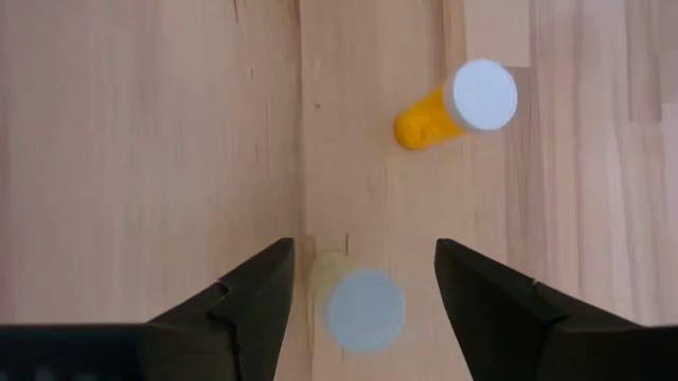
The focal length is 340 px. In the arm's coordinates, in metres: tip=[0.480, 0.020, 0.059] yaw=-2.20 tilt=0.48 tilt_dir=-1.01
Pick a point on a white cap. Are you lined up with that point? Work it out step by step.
White cap: pixel (364, 310)
Spot straight below the gripper: (334, 240)
Gap right in the picture ≈ -0.001 m
Gap up in the picture ≈ -0.018 m
Picture right, in the arm's axes = (cos(yaw), sin(yaw)) = (cos(-2.20), sin(-2.20)) = (-0.589, -0.808)
Picture up, in the arm's axes = (-sin(yaw), cos(yaw)) = (0.808, -0.589)
Move = gap right × picture right + gap up × picture up = -0.001 × (-0.589, -0.808) + (-0.018) × (0.808, -0.589) = (-0.014, 0.011) m
New position = tip + move = (0.480, 0.020) + (-0.014, 0.011) = (0.466, 0.031) m
Distance to move = √((-0.014)² + 0.011²) = 0.018 m
Lined up (within 0.02 m)? 0.018 < 0.02, so yes
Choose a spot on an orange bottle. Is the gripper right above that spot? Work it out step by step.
Orange bottle: pixel (456, 106)
Spot straight below the gripper: (334, 240)
Gap right in the picture ≈ 0.031 m
Gap up in the picture ≈ 0.050 m
Picture right, in the arm's axes = (cos(yaw), sin(yaw)) = (cos(-2.20), sin(-2.20)) = (-0.589, -0.808)
Picture up, in the arm's axes = (-sin(yaw), cos(yaw)) = (0.808, -0.589)
Move = gap right × picture right + gap up × picture up = 0.031 × (-0.589, -0.808) + 0.050 × (0.808, -0.589) = (0.022, -0.054) m
New position = tip + move = (0.480, 0.020) + (0.022, -0.054) = (0.502, -0.034) m
Distance to move = √(0.022² + (-0.054)²) = 0.058 m
Lined up (within 0.02 m)? 0.058 ≥ 0.02, so no
